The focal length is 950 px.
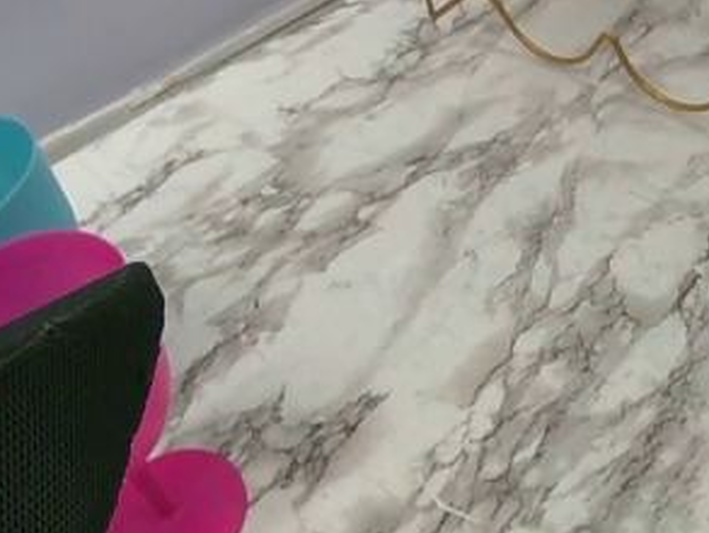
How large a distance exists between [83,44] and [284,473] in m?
0.380

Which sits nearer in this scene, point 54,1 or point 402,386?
point 402,386

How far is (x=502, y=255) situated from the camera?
1.829 feet

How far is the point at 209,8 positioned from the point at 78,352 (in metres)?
0.671

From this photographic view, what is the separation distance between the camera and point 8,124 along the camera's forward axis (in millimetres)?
460

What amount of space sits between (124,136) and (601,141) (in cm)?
34.4

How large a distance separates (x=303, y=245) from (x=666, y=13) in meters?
0.324

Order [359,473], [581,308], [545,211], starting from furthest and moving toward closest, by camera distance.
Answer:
1. [545,211]
2. [581,308]
3. [359,473]

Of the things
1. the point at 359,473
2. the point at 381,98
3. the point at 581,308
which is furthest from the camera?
the point at 381,98

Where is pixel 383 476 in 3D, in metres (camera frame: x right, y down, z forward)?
(0.016, 0.102, 0.484)

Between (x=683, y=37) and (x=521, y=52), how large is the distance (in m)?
0.119

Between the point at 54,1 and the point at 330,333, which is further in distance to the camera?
the point at 54,1

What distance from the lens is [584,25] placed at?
2.244ft

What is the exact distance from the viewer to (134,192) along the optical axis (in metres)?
0.666

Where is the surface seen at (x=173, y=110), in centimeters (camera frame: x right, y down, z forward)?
(-13.3, -11.7, 71.9)

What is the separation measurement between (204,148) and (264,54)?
110 millimetres

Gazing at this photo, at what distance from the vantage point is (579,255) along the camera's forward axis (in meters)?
0.544

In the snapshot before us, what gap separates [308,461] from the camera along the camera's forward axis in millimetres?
499

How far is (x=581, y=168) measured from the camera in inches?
23.14

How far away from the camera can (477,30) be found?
2.316ft

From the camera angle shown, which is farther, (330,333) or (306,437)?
(330,333)

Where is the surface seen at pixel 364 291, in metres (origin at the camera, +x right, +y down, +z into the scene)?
(0.007, 0.014, 0.563)

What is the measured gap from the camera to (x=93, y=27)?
0.710 meters
